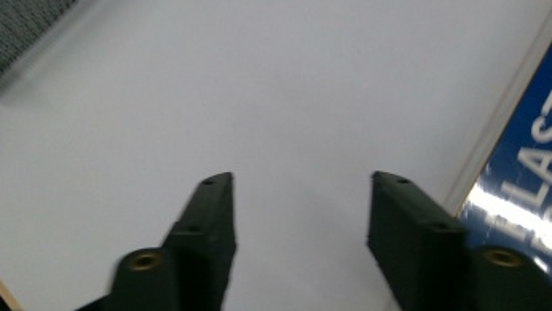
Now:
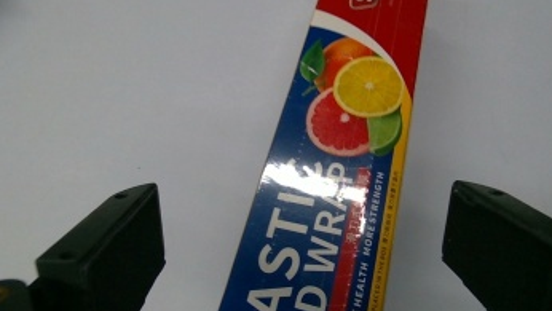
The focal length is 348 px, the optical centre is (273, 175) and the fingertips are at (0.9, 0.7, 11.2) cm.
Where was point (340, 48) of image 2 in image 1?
out of view
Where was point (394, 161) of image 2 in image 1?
out of view
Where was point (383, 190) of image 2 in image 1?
out of view
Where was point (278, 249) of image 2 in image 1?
out of view
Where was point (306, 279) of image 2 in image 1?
out of view
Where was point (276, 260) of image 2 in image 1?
[550, 132]
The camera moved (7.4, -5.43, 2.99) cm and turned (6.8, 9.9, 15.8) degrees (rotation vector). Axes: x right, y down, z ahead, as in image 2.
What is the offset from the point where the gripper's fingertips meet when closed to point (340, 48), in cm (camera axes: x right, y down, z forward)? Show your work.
Same point in image 1: out of view, so can't triangulate
Depth ≈ 15.6 cm
Right of the camera = (x - centre x) × depth / focal length = (340 - 273) × 15.6 / 348 = 3.0 cm
Down from the camera = (y - centre y) × depth / focal length = (48 - 175) × 15.6 / 348 = -5.7 cm
From the fingertips = (right, down, depth) - fingertips = (3.0, -5.7, 15.6) - (0.9, 0.7, 11.2) = (2.1, -6.4, 4.4) cm
Between the fingers? no
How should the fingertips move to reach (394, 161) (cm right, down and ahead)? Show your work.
Same point in image 1: out of view, so can't triangulate
Depth ≈ 13.0 cm
Right of the camera = (x - centre x) × depth / focal length = (394 - 273) × 13.0 / 348 = 4.5 cm
Down from the camera = (y - centre y) × depth / focal length = (161 - 175) × 13.0 / 348 = -0.5 cm
From the fingertips = (right, down, depth) - fingertips = (4.5, -0.5, 13.0) - (0.9, 0.7, 11.2) = (3.6, -1.2, 1.8) cm
Between the fingers? no
